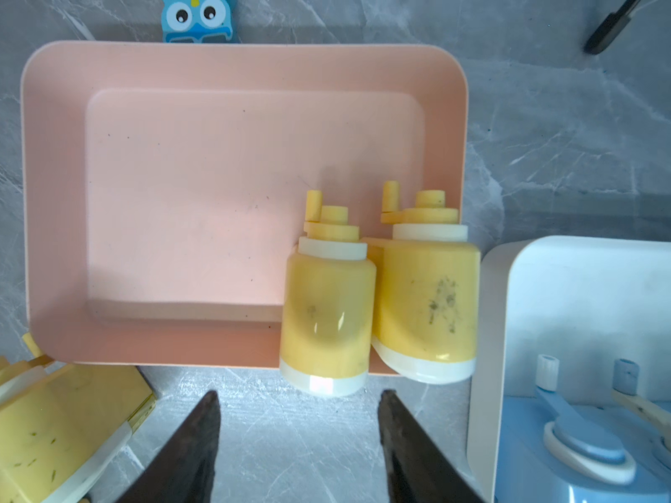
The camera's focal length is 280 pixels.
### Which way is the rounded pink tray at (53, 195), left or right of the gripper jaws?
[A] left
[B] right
[A]

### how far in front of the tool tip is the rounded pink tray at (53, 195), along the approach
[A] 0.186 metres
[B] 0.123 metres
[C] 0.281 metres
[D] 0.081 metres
[B]

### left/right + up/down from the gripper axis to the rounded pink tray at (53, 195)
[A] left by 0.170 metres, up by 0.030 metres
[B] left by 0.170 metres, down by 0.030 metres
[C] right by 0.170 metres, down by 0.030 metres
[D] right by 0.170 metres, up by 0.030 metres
[A]

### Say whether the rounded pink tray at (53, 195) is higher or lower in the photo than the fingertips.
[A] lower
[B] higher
[B]

